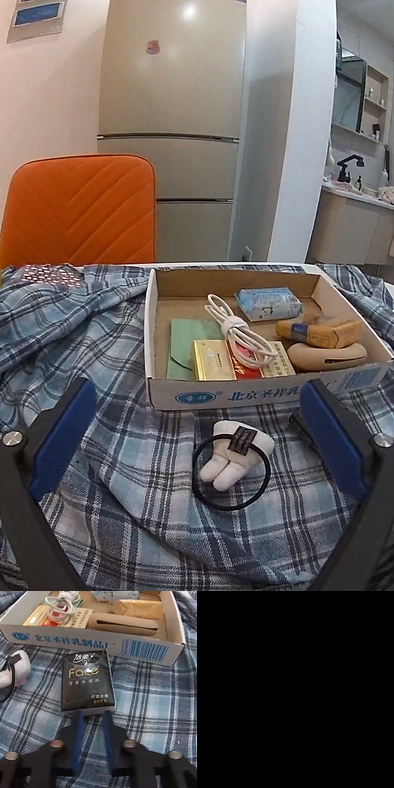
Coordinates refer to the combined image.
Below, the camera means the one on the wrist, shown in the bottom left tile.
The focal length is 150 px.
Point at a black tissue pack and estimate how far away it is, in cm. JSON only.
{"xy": [87, 681], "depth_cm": 13.4}
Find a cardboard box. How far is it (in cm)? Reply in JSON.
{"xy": [92, 643], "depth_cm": 16.2}
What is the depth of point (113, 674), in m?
0.16
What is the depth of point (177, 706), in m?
0.14
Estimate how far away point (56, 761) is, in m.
0.07
